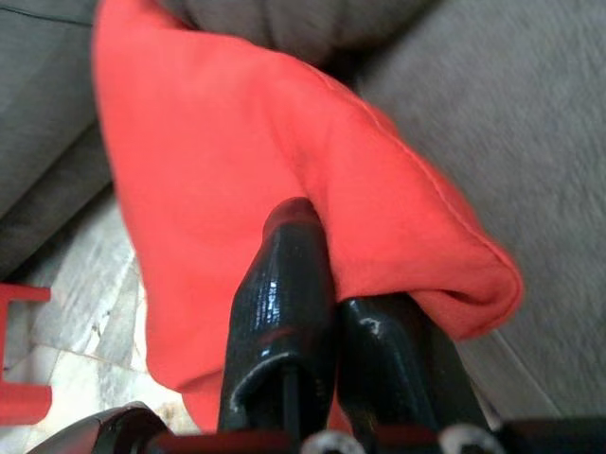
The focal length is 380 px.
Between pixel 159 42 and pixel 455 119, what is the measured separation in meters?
0.130

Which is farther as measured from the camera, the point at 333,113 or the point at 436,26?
the point at 436,26

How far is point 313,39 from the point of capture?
14.4 cm

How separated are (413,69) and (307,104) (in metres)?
0.066

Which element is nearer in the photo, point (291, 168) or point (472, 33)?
point (291, 168)

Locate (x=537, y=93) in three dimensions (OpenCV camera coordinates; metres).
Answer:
(0.068, -0.037, 0.109)

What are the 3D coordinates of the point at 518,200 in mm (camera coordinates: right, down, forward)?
(57, -6, 99)

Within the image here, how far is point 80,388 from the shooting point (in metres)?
0.846

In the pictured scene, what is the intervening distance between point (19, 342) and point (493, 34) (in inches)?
50.49

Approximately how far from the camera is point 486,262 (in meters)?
0.060

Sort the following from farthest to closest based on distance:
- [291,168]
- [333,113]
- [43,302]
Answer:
[43,302] → [291,168] → [333,113]

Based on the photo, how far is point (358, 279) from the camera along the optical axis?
60 mm

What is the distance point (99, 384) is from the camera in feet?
2.684

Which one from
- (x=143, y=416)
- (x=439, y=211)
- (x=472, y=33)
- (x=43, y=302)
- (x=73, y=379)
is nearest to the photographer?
(x=439, y=211)

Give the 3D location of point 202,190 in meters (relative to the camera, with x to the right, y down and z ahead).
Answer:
(-0.035, -0.012, 0.138)

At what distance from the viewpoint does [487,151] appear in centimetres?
11.1

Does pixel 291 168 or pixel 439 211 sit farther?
pixel 291 168

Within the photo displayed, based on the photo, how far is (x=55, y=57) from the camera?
0.653 metres

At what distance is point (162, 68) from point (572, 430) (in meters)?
0.174

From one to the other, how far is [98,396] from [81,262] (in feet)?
1.235

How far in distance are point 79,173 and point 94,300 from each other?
12.16 inches

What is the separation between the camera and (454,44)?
0.131m

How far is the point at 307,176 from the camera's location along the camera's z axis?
0.314 ft
